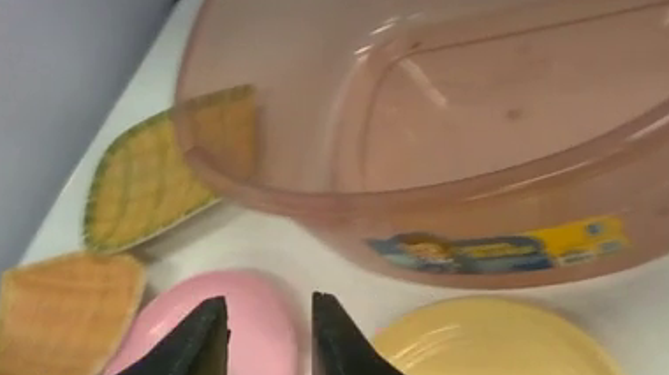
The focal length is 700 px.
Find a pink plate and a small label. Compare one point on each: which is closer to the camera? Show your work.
Pink plate: at (264, 342), depth ~ 54.3 cm
Small label: at (581, 242), depth ~ 36.9 cm
Depths: 36.9 < 54.3
Closer to the camera: small label
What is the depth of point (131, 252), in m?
0.69
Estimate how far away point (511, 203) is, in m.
0.34
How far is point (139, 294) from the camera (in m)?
0.60
